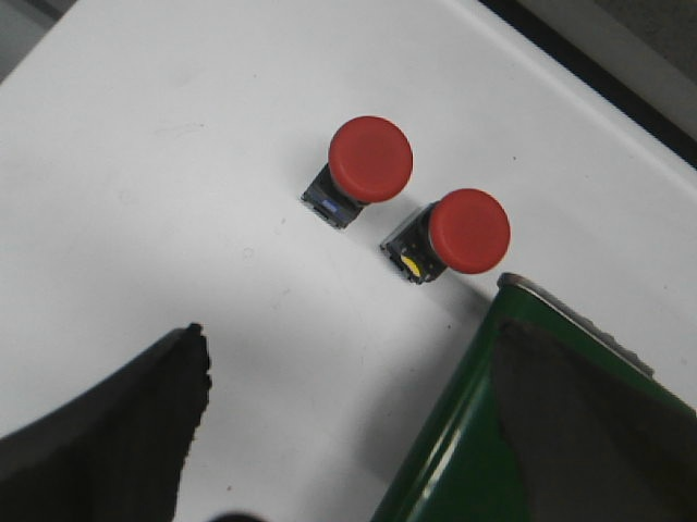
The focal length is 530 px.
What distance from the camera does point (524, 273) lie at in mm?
327

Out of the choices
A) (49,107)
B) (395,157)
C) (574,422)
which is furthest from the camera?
(49,107)

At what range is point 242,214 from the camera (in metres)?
0.292

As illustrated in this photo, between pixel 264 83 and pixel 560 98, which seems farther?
pixel 560 98

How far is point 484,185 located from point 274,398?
0.575 feet

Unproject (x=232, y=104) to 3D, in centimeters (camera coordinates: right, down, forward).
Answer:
(-6.5, -7.4, 29.9)

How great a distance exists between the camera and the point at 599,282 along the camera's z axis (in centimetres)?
33.8

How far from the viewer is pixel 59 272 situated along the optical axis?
26.8 cm

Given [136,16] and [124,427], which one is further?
[136,16]

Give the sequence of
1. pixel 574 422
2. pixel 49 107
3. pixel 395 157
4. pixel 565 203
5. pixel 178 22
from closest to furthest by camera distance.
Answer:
1. pixel 574 422
2. pixel 395 157
3. pixel 49 107
4. pixel 178 22
5. pixel 565 203

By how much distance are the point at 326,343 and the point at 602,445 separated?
0.222 meters

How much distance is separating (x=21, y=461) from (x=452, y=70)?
31.7 cm

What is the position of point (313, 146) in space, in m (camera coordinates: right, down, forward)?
(-0.021, -0.052, 0.307)

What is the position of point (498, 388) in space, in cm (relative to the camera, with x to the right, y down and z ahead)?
(3.3, 3.4, 12.1)

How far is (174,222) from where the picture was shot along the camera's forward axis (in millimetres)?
284

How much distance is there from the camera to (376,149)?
0.237m

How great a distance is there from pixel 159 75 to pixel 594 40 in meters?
0.258

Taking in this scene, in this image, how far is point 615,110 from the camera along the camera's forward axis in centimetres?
35.7

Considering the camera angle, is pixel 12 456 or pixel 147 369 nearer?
pixel 12 456

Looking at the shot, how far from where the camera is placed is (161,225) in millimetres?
282

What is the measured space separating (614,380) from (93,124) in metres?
0.274

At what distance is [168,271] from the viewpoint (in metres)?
0.280

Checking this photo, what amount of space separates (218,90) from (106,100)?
2.28 inches
